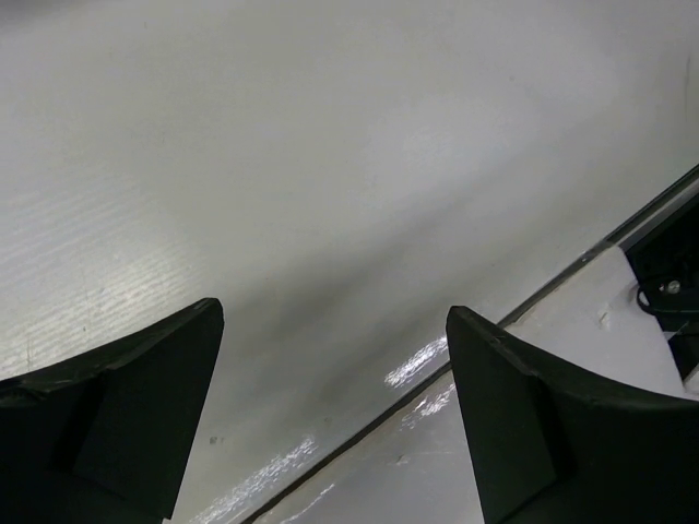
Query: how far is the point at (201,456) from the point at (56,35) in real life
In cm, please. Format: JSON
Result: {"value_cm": 22.8}
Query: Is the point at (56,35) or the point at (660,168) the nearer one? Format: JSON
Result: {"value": "point at (56,35)"}
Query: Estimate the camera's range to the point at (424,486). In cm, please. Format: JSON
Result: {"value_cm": 24.9}
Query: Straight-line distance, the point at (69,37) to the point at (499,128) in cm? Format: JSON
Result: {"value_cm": 26.2}
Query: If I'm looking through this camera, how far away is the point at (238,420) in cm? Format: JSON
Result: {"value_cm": 22.6}
